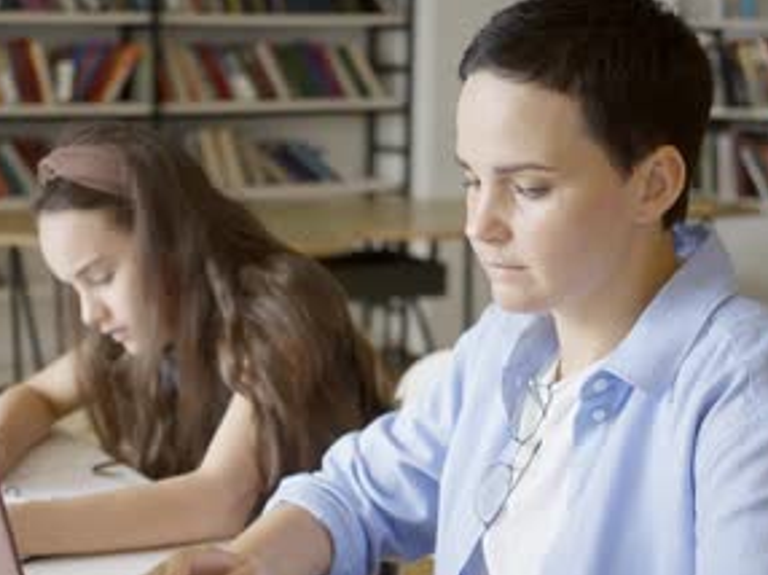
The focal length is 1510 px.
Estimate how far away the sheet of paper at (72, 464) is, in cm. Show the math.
Endpoints: (4, 497), (142, 477)
Actual size ≈ 16.1 cm
Size in the image = sqrt((142 - 4)^2 + (497 - 477)^2) = 139 px
Distance from the camera = focal length * actual size / size in the image = 1510 * 16.1 / 139 = 174.9 cm
